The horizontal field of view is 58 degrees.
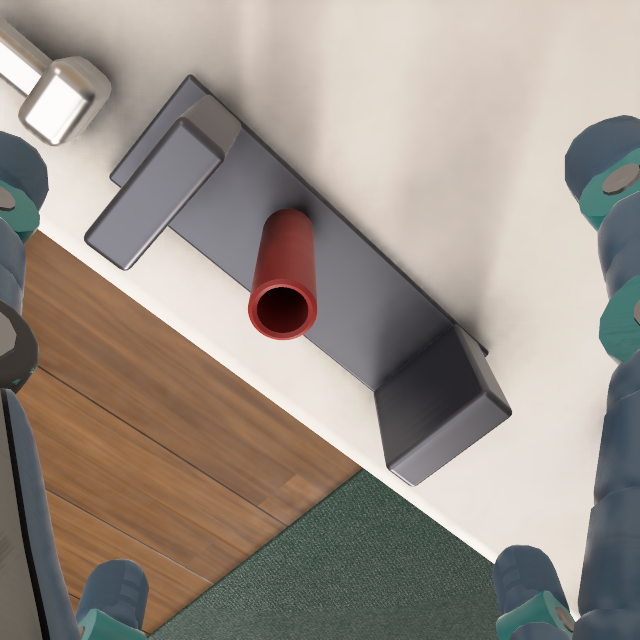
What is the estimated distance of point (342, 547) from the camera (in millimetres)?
1403

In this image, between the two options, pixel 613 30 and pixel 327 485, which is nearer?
pixel 613 30

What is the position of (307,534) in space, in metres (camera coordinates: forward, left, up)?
(1.379, 0.030, -0.515)

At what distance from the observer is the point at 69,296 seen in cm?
107.9

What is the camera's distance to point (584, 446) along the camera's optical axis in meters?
0.341

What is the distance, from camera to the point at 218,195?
261 mm

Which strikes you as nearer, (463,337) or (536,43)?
(536,43)

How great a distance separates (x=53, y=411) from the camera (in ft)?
3.952

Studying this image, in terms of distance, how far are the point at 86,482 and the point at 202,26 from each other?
1269mm

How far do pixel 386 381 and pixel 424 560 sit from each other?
1279 mm

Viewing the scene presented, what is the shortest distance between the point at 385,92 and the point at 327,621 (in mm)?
1578

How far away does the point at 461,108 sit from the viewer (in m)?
0.249

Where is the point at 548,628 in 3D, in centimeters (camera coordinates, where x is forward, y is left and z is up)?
(12.2, -4.8, -6.5)

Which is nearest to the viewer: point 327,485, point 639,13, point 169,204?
point 169,204

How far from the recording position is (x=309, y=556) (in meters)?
1.416

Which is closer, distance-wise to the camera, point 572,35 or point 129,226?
point 129,226

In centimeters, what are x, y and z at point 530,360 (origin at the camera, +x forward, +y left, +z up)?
(31.1, -11.4, -2.2)

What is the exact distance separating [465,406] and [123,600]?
158mm

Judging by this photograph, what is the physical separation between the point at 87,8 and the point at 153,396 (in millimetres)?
1036

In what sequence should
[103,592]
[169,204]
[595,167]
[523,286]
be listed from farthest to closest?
1. [523,286]
2. [169,204]
3. [103,592]
4. [595,167]

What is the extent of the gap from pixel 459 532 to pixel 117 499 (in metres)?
1.138

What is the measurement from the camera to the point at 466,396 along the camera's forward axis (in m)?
0.249

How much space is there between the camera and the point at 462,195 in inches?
10.52
